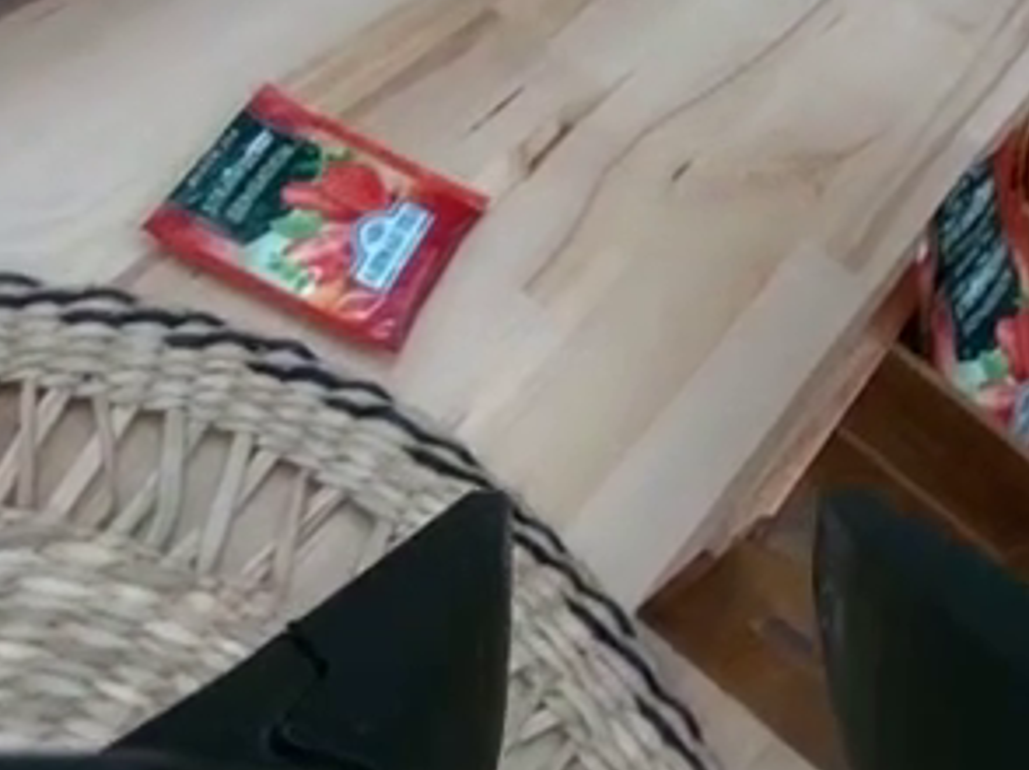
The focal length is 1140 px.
Width-wise, the red sachet @ (306, 215) comes in at 74 mm.
